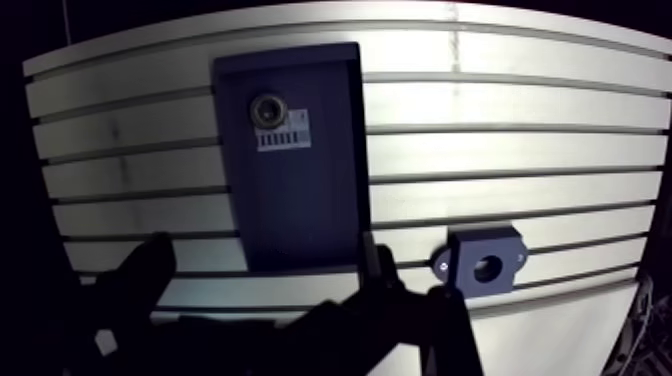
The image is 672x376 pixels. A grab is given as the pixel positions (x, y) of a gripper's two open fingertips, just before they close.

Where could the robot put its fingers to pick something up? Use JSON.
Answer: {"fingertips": [[247, 90], [290, 134]]}

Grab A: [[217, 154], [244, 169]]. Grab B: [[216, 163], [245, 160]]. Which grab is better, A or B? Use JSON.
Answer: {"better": "B", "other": "slips"}

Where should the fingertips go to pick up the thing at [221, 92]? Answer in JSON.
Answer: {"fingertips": [[346, 158], [377, 155]]}

